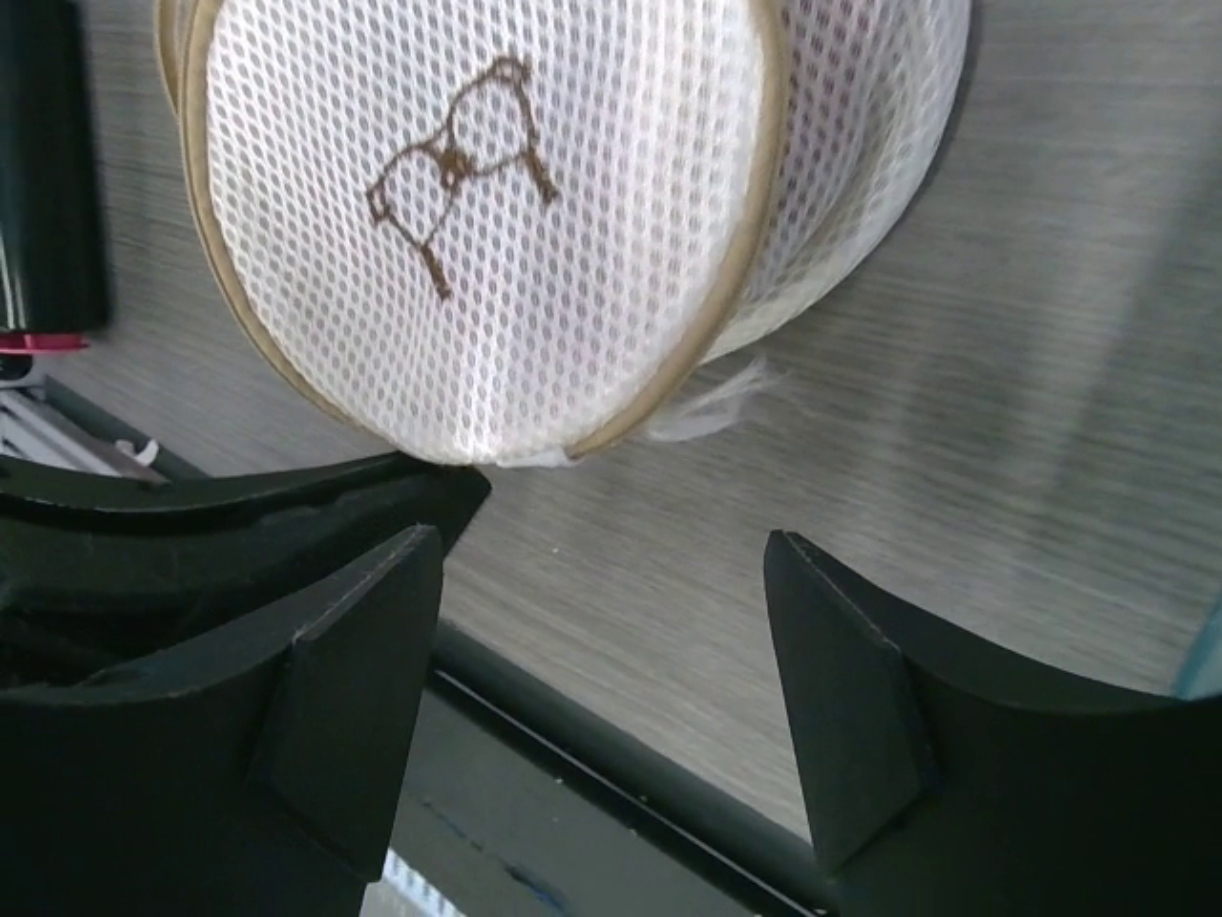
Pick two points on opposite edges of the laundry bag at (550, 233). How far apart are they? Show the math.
Real size ≈ 18.1 cm
Endpoints: (201, 233), (884, 233)
Size in the image = 884 - 201 = 683 px
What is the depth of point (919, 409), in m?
0.202
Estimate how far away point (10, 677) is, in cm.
12.2
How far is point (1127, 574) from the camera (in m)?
0.181
